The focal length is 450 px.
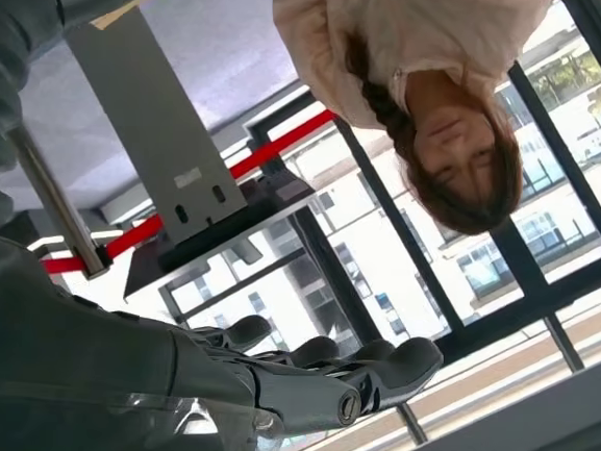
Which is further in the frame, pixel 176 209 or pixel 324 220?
pixel 324 220

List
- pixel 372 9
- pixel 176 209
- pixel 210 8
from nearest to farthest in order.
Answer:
pixel 372 9 → pixel 176 209 → pixel 210 8

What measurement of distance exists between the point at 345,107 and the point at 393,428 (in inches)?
120.32

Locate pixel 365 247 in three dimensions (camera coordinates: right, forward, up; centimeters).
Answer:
(49.3, 340.4, -16.8)

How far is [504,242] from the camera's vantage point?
10.365 feet

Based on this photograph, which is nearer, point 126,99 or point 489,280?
point 126,99

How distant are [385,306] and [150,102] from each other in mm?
2634

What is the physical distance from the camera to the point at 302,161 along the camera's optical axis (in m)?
3.523

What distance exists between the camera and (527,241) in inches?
123.32

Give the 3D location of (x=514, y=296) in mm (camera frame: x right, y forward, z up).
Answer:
(1525, 3137, -506)

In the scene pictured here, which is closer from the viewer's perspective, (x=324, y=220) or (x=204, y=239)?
(x=204, y=239)

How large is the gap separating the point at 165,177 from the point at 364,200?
2493 mm

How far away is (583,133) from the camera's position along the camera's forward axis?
118.52 inches

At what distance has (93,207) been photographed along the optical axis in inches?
128.96

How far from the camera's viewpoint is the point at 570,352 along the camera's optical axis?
9.899ft

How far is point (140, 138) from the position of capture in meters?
1.069

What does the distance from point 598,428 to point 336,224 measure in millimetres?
2077

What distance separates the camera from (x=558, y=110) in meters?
3.048

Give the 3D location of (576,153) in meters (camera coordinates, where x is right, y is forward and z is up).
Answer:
(1.900, 3.023, 0.494)

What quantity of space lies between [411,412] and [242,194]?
2822mm

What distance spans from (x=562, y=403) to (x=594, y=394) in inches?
6.88

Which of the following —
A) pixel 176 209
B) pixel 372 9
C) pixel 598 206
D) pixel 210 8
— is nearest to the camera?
pixel 372 9

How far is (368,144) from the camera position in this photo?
3.418 m
